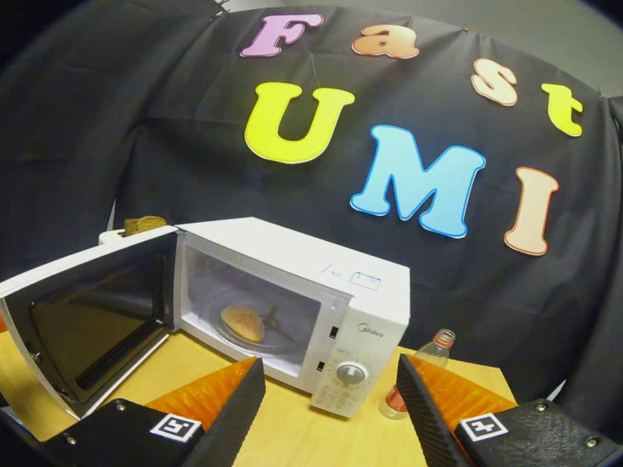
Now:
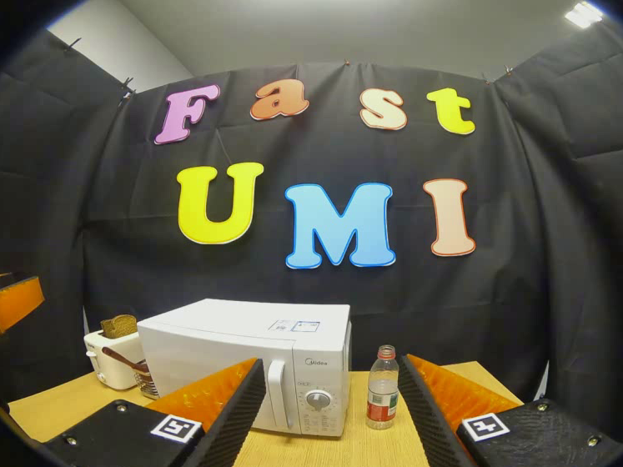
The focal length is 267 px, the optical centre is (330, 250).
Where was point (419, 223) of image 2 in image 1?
[501, 206]
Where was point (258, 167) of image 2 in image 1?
[349, 96]
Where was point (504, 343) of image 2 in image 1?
[528, 358]
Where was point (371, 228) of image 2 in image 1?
[452, 194]
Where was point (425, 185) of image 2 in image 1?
[519, 170]
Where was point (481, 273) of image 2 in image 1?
[541, 281]
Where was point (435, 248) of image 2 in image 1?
[508, 238]
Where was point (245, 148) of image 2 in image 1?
[339, 77]
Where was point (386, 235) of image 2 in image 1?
[465, 206]
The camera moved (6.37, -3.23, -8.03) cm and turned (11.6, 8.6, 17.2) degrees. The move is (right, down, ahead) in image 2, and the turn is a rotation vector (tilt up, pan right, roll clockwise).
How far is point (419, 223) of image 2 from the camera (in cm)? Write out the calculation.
In image 1: (501, 206)
Lens distortion: too large to triangulate
Depth ≈ 81.2 cm
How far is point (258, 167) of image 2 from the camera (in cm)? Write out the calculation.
In image 1: (349, 96)
Lens distortion: too large to triangulate
Depth ≈ 84.3 cm
